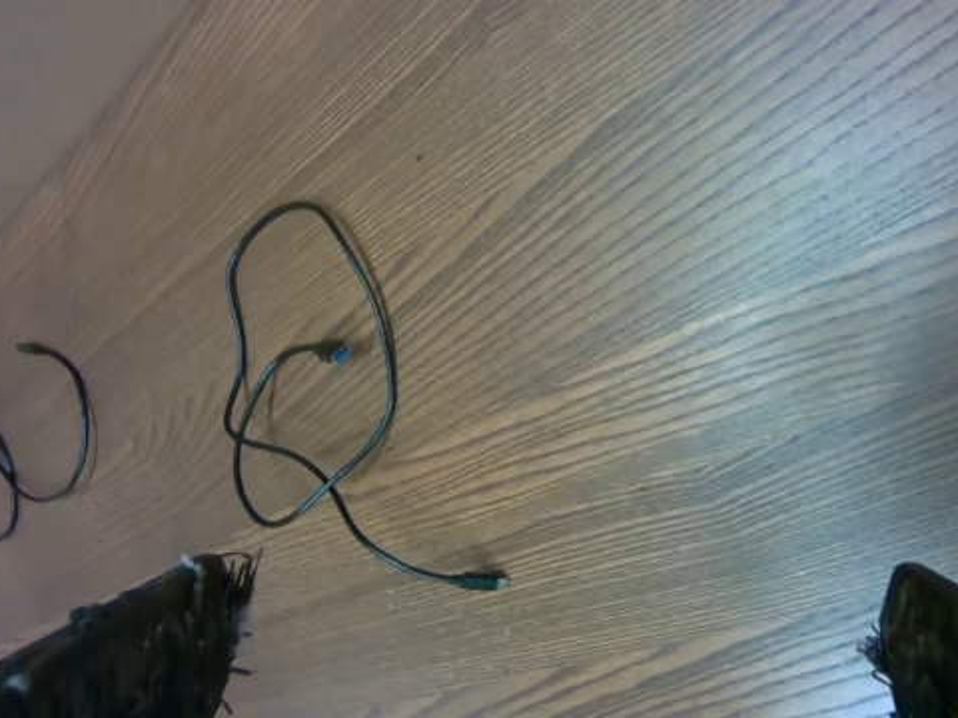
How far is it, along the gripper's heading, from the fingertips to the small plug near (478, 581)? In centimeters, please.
25.4 cm

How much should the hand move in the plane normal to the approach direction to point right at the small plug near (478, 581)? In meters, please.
Left 0.063 m, then down 0.241 m

